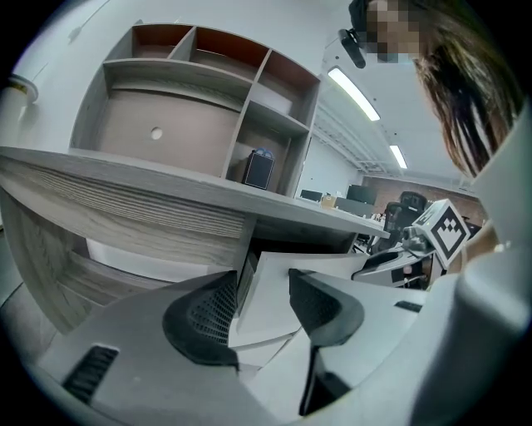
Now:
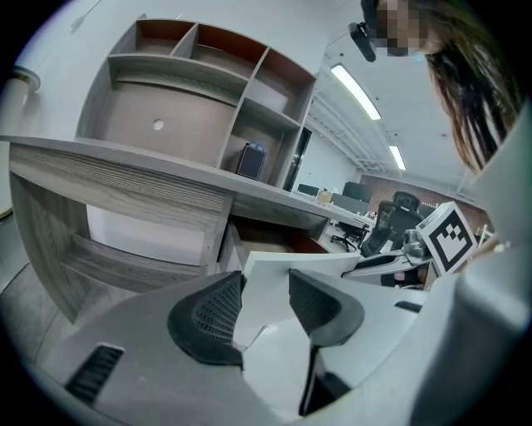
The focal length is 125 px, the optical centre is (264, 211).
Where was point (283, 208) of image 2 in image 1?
[311, 226]
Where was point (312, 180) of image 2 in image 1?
[315, 186]
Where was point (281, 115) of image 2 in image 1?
[289, 119]
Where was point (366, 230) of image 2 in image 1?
[375, 234]
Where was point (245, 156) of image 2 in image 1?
[252, 164]
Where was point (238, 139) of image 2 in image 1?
[243, 146]
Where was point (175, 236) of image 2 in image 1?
[181, 272]
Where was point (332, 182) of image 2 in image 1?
[335, 186]
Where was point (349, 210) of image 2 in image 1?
[355, 214]
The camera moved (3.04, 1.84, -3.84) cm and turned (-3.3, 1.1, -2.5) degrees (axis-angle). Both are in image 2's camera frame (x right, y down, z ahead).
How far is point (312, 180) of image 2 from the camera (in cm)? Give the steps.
Same point in image 1: (315, 186)
Lens distortion: small
Corrected for the turn = (315, 186) rotated by (3.3, -1.1, 2.5) degrees = (314, 181)
Parallax in x = 314 - 312 = 2 px, too small to triangulate
Depth by eye ≈ 371.3 cm
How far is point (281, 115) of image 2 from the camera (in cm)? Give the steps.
Same point in image 1: (289, 119)
Lens distortion: too large to triangulate
Depth by eye ≈ 39.2 cm
